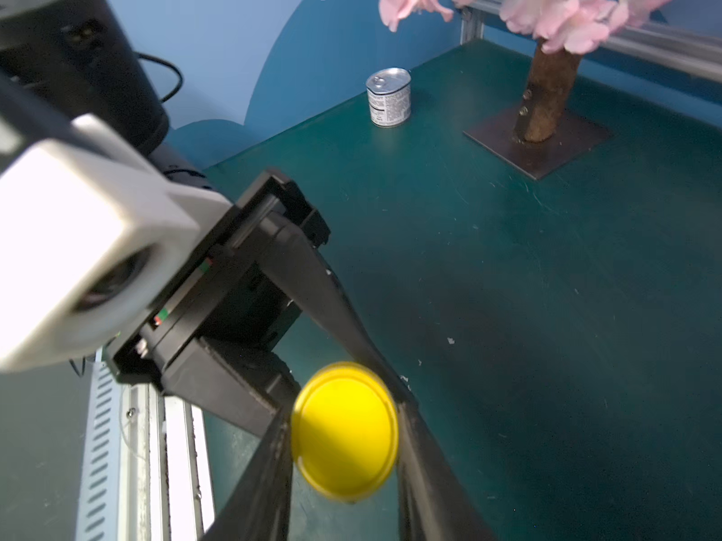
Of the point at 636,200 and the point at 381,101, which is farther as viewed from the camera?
the point at 381,101

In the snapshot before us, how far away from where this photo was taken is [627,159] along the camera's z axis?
1.387ft

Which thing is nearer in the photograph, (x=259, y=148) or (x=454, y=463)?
(x=454, y=463)

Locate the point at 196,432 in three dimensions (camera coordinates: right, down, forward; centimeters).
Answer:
(-17.3, 15.6, 31.2)

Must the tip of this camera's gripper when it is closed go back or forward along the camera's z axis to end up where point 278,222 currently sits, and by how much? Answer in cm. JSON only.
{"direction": "forward", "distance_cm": 2.6}

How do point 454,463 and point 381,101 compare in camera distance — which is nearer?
point 454,463

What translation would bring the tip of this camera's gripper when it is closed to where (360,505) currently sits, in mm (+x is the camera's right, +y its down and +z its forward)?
(5, 137, 166)

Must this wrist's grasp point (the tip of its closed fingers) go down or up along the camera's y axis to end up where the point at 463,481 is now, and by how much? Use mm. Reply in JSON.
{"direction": "down", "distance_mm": 114}

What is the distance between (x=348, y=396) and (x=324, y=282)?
0.05 metres

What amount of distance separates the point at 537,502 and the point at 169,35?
2.272ft

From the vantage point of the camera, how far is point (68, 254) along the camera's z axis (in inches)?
1.74

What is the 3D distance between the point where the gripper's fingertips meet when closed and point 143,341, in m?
0.08

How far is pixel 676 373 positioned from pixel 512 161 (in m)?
0.28

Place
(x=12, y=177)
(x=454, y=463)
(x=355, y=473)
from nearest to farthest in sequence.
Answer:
(x=12, y=177) < (x=355, y=473) < (x=454, y=463)

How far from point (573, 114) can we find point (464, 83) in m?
0.20

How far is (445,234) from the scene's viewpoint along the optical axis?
1.311 feet

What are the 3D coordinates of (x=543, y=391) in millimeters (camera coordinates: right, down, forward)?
(162, 101, 292)

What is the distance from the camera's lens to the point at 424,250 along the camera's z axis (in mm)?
390

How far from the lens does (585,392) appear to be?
0.943ft

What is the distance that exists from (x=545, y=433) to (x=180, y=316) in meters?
0.30

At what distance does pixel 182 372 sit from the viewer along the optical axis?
0.354 ft

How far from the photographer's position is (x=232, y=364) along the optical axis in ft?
0.36

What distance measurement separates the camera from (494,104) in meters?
0.54

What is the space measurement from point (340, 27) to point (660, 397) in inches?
25.59

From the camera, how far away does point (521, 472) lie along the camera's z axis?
26.3 centimetres

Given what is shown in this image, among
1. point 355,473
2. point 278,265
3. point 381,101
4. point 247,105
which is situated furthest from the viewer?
point 247,105

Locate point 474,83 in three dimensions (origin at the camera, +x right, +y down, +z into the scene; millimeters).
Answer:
(214, -336, 585)
